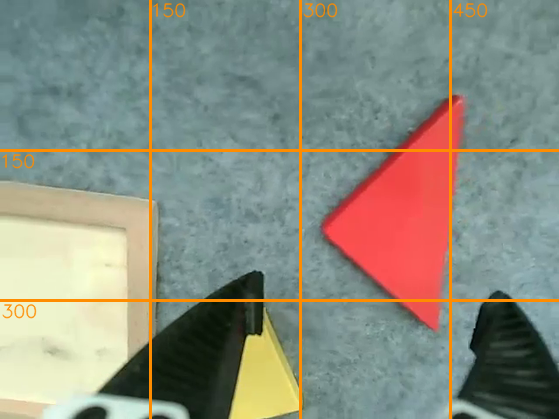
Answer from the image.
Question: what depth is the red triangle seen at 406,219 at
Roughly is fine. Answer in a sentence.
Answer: The red triangle seen at 406,219 has a depth from the camera of 153 millimeters.

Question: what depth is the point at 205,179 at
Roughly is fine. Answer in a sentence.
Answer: From the lens, the point at 205,179 is about 155 millimeters away.

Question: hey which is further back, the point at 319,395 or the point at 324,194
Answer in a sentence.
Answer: For the point at 319,395 versus the point at 324,194, the deeper object is the point at 319,395.

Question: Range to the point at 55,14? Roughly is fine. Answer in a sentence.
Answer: In this image, the depth of the point at 55,14 is roughly 137 millimeters.

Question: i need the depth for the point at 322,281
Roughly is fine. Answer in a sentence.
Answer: Measured from the camera, the point at 322,281 is 169 millimeters away.

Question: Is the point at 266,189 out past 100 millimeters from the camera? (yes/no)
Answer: yes

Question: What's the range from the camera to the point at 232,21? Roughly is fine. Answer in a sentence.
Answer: The range from the camera to the point at 232,21 is 137 millimeters.

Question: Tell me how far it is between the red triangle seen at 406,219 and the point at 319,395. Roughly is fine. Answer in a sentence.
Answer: Measured in 3D, the distance from the red triangle seen at 406,219 to the point at 319,395 is 99 millimeters.

